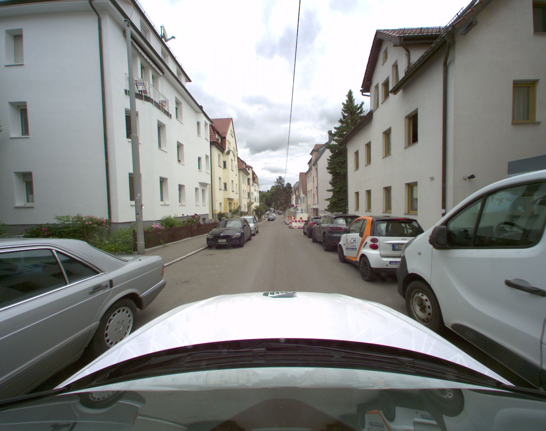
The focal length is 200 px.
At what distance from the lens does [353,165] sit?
15.2m

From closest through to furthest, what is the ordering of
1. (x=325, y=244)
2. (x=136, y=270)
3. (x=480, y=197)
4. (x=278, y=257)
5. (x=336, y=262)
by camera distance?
(x=480, y=197), (x=136, y=270), (x=336, y=262), (x=278, y=257), (x=325, y=244)

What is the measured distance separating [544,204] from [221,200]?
1140 inches

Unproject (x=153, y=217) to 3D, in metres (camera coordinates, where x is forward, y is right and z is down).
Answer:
(11.03, -6.65, 0.16)

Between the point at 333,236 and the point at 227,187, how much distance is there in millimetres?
24115

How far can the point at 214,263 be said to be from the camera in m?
6.79

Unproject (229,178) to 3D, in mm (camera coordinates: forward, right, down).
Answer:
(29872, -6997, -5232)

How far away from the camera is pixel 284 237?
1369 cm

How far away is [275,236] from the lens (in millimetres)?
15052

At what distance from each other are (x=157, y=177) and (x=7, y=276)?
33.3 ft

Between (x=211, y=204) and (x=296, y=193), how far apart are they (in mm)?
43935

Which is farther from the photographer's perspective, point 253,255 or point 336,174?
point 336,174

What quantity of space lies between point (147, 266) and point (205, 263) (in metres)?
4.10

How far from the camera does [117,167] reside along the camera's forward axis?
955 centimetres

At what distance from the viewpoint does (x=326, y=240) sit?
8.66m

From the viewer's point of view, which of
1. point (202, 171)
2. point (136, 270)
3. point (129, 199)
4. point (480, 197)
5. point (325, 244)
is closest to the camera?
point (480, 197)

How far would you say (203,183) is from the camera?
64.2 feet

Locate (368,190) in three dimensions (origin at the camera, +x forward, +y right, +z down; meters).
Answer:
(13.18, 5.93, -1.49)

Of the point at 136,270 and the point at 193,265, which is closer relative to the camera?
the point at 136,270

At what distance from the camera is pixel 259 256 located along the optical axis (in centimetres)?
767

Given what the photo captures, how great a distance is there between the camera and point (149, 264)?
303 cm

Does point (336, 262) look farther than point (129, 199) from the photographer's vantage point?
No

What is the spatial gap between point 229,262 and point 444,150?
26.5 ft
